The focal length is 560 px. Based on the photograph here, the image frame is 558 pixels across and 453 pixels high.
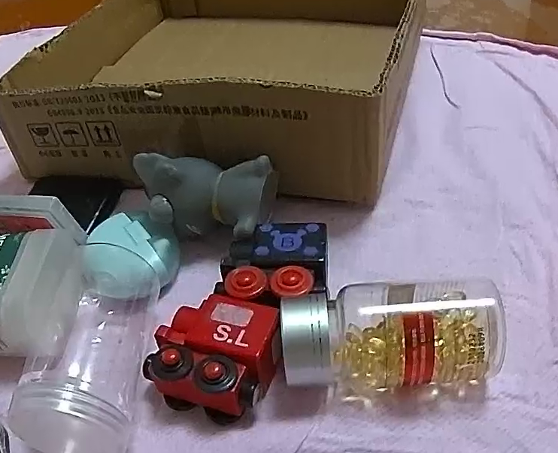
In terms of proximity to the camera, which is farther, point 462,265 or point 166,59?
point 166,59

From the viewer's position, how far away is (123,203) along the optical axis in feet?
1.138

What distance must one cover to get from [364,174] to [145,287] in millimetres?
129

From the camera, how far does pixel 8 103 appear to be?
12.80 inches

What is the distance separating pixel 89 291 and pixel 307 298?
125 mm

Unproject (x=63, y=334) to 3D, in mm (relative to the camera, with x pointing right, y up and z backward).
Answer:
(-107, -50, -259)

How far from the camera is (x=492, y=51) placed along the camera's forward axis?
45.3 centimetres

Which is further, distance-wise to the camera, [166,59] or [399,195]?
[166,59]

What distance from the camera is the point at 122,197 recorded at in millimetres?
352

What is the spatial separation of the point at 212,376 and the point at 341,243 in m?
0.117

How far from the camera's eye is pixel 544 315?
25.7 cm

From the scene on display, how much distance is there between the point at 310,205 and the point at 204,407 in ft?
0.455

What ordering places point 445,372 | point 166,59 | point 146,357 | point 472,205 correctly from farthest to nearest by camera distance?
point 166,59 → point 472,205 → point 146,357 → point 445,372

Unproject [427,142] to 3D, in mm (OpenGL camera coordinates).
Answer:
(98, 59, -364)

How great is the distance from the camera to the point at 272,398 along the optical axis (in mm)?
239

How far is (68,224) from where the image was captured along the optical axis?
28.7cm

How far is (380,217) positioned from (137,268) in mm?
136

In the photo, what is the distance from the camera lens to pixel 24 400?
0.658 feet

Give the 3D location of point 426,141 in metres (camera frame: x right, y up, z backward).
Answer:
(0.097, 0.059, -0.364)

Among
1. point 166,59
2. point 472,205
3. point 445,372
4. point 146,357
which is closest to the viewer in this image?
point 445,372

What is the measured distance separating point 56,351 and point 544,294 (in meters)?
0.245

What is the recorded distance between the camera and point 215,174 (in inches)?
11.56

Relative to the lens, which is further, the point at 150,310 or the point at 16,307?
the point at 150,310
